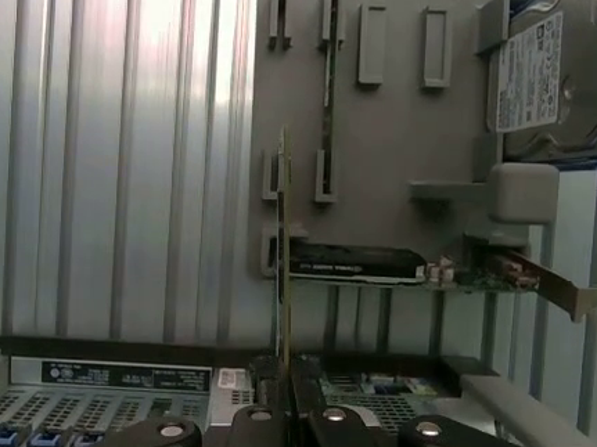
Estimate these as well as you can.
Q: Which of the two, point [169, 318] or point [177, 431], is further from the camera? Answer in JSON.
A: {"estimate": "point [169, 318]"}
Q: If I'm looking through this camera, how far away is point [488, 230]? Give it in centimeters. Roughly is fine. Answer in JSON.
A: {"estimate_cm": 40}
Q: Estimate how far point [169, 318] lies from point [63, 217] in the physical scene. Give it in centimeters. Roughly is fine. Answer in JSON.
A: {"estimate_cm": 11}
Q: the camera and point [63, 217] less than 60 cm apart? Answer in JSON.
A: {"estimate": true}
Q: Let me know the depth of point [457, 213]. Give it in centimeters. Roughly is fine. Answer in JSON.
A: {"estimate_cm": 40}
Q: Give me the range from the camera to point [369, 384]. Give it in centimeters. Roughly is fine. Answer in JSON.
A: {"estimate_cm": 37}
